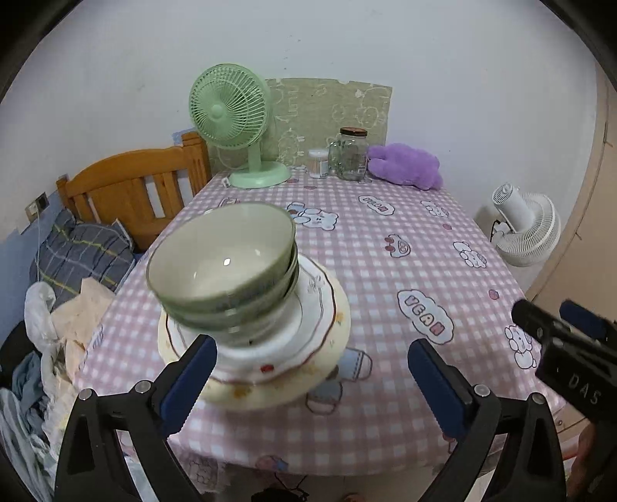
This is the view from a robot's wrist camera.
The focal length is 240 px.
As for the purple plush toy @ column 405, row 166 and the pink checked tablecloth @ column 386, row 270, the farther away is the purple plush toy.
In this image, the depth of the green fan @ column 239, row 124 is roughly 417 millimetres.
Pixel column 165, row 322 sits 212 millimetres from the camera.
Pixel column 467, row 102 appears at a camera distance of 482 millimetres.
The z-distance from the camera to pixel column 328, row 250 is 379 millimetres.
